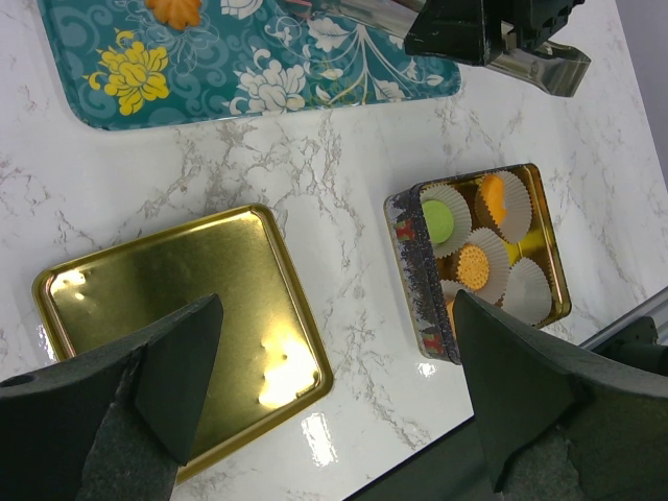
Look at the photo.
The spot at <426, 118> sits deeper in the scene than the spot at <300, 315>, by 0.089 m.
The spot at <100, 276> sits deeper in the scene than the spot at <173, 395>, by 0.185 m.
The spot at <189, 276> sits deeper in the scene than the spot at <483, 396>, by 0.200 m.
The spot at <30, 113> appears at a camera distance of 0.285 m.
